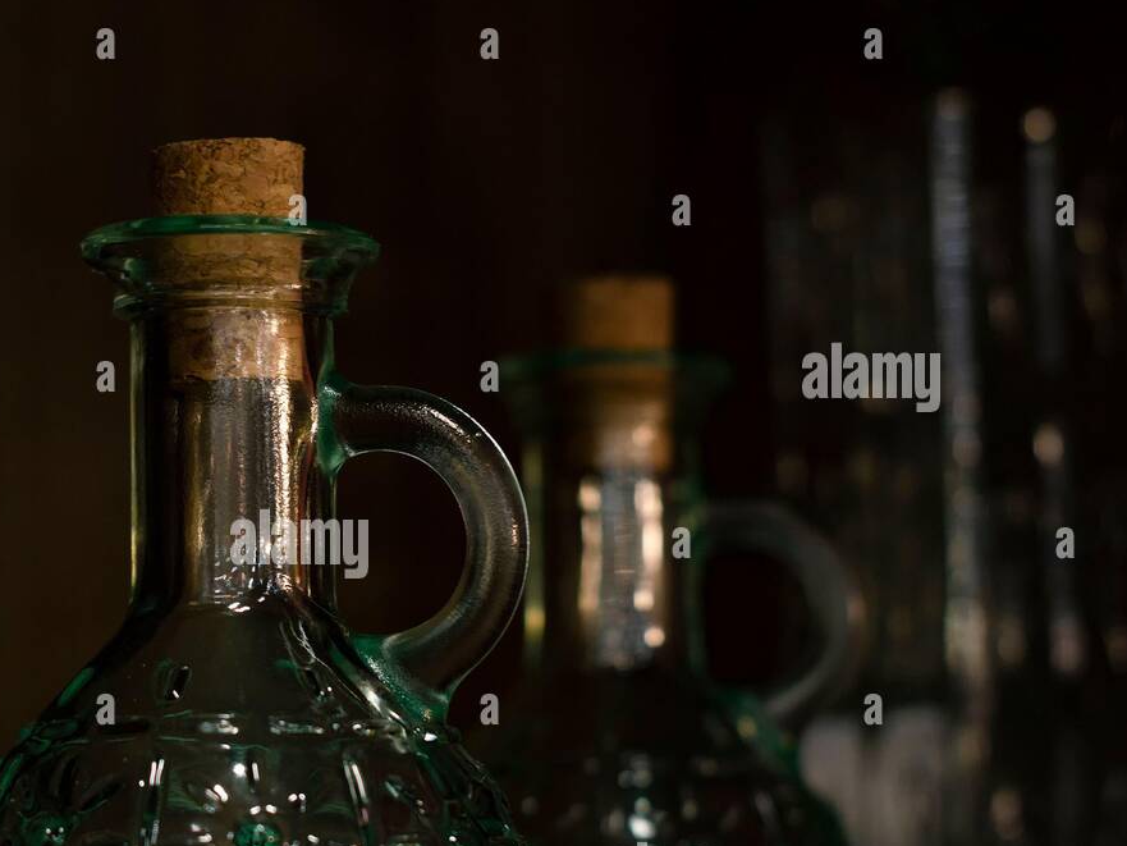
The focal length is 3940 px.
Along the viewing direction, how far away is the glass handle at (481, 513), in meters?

0.673 meters

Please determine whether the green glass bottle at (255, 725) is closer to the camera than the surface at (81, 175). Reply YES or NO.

YES

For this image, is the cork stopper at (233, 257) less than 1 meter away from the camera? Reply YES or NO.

YES

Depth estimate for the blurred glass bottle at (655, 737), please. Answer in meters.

0.774 meters

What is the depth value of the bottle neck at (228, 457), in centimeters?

66.6 centimeters

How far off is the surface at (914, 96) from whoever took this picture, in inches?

39.4 inches

